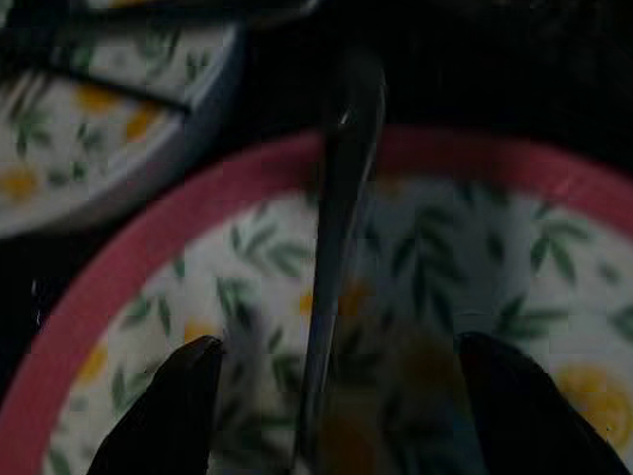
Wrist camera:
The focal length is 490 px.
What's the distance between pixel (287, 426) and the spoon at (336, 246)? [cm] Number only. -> 4.9
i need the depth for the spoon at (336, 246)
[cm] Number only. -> 13.3
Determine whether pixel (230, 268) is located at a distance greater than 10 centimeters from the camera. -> yep
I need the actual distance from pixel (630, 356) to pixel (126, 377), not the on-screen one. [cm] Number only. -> 12.8
